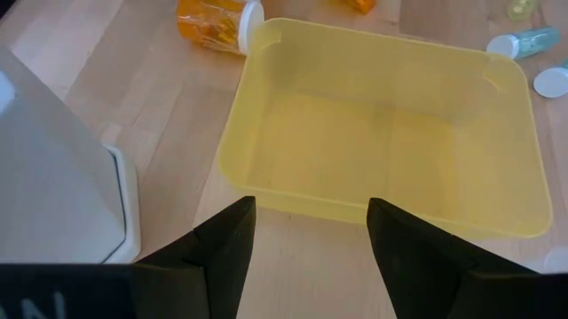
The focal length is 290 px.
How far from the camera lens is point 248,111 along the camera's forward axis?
0.209 meters

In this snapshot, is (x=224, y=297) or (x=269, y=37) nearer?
(x=224, y=297)

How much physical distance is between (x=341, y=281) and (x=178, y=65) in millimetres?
232

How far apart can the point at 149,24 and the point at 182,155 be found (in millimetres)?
152

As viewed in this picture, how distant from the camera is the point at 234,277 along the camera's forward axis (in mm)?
82

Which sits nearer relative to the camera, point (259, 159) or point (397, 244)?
point (397, 244)

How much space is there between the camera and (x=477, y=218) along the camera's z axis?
0.696ft

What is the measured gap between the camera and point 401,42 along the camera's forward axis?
0.668 ft

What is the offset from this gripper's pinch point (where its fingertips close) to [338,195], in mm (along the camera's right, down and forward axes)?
(30, 7, 115)

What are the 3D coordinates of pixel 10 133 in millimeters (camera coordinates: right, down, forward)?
(-85, -9, 88)

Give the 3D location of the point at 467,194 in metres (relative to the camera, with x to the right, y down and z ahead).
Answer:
(0.143, 0.025, 0.226)

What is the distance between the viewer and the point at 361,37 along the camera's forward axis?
20.5cm

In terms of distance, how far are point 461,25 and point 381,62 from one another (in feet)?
0.513

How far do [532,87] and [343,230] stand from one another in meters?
0.237

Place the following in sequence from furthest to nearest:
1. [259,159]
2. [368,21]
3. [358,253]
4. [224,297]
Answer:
1. [368,21]
2. [259,159]
3. [358,253]
4. [224,297]

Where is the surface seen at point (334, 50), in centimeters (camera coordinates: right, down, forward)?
(3.6, -8.5, 21.7)

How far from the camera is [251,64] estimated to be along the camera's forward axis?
19.5 cm

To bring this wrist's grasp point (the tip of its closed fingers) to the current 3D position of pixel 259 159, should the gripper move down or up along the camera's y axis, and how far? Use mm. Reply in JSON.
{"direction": "up", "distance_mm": 21}

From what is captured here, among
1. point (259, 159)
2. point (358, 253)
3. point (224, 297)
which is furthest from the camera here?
point (259, 159)

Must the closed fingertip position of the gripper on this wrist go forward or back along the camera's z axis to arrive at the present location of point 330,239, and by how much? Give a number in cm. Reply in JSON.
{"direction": "forward", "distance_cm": 10.2}

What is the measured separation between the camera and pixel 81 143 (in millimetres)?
146

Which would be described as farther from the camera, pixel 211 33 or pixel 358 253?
pixel 211 33

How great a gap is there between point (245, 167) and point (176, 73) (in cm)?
11.6

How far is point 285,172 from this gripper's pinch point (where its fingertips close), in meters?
0.121

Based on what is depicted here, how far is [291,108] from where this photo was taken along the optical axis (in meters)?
0.253

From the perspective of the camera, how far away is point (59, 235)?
122 mm

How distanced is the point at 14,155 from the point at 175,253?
71 millimetres
